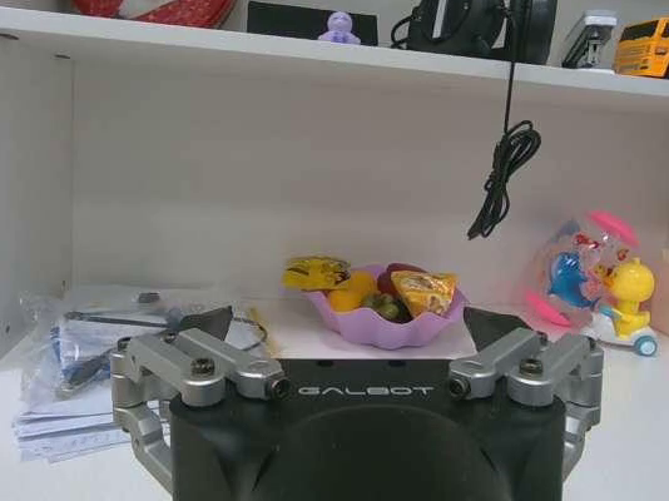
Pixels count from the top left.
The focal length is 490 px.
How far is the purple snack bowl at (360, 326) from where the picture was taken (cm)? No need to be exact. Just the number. 58
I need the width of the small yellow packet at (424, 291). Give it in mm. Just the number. 66
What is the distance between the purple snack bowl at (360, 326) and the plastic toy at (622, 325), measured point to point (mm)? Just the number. 356
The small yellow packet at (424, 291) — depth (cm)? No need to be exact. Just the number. 59
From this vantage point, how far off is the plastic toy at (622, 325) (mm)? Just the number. 641
